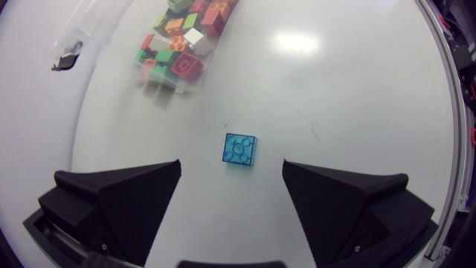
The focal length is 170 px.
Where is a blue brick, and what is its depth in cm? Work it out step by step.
Position in the image: (239, 149)
Edge pixels: (223, 147), (254, 151)
Span in the image = √((254 - 223)² + (151 - 147)²) = 31 px
Real span ≈ 3.3 cm
Depth = focal length · real span / span in the image = 170 · 3.3 / 31 = 18.1 cm
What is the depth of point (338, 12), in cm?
19.1
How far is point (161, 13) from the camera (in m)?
0.122
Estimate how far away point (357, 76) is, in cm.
16.8
